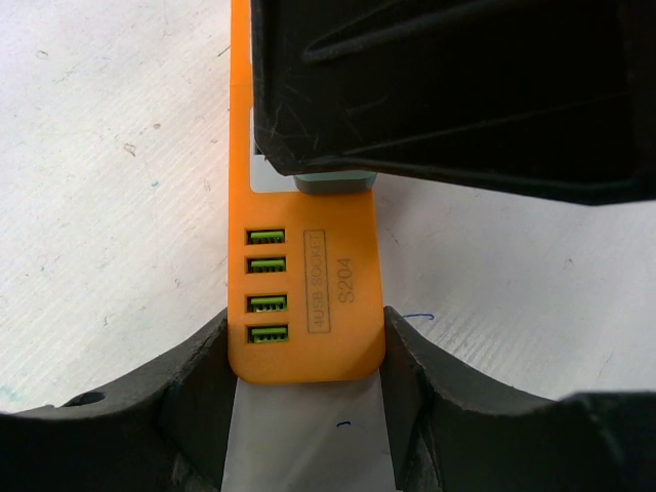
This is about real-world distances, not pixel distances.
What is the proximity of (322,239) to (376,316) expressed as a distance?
0.095ft

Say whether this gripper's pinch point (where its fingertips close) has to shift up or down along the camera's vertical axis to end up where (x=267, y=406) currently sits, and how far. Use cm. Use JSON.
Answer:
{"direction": "down", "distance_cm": 3.3}

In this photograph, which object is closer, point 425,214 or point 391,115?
point 391,115

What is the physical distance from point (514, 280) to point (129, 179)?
0.533 feet

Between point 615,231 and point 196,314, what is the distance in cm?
17.4

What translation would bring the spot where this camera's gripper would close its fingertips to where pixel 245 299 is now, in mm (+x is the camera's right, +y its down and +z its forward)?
(-19, -9, -27)

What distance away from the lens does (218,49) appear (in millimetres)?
182

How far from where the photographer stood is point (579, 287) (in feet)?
0.522

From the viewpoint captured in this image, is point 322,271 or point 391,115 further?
point 322,271

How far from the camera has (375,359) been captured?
0.120 meters

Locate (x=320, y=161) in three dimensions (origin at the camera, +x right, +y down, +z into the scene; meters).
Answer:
(-0.003, -0.019, 0.088)

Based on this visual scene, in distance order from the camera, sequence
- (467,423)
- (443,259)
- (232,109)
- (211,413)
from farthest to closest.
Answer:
(443,259) → (232,109) → (211,413) → (467,423)

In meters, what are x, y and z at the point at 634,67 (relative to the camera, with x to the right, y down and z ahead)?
(0.030, -0.018, 0.039)

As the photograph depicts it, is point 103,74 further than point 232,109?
Yes

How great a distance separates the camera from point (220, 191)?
165 millimetres

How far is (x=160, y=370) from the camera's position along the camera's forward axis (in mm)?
90

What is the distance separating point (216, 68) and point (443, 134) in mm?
148

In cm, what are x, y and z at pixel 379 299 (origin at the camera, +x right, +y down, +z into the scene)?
(1.4, 1.5, 12.3)

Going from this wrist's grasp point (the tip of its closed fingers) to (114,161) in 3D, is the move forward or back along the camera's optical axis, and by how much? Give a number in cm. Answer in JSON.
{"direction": "forward", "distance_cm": 1.9}

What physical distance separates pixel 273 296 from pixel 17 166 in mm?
131

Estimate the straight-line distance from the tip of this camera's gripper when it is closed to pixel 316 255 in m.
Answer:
0.033

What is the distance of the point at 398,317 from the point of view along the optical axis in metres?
0.131

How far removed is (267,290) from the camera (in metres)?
0.121

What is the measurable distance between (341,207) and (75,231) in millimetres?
111

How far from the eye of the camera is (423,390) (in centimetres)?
8.2

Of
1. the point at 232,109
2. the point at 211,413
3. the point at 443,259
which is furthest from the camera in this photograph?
the point at 443,259

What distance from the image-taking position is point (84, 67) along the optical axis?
0.584ft
